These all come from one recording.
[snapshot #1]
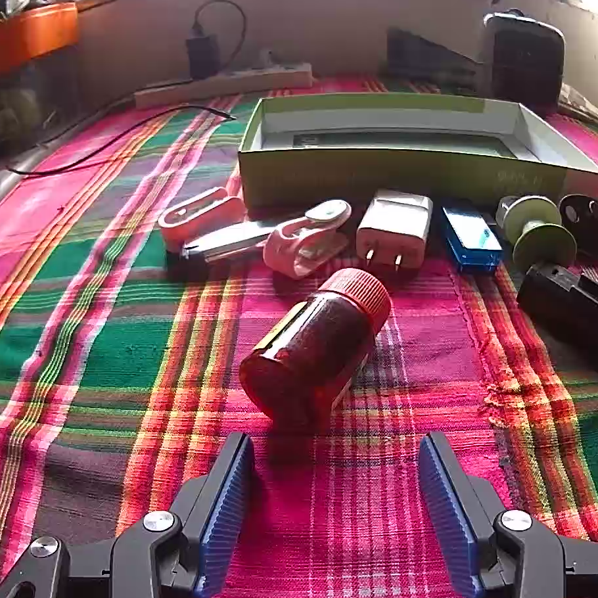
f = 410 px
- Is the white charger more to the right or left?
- right
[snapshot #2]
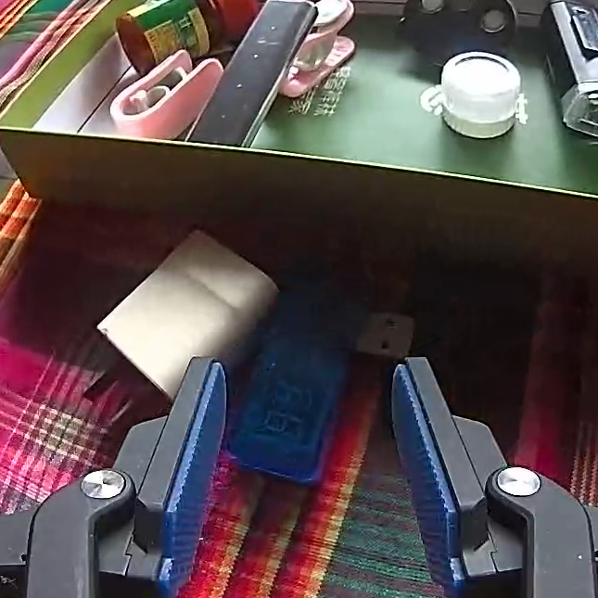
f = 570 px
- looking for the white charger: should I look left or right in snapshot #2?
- left
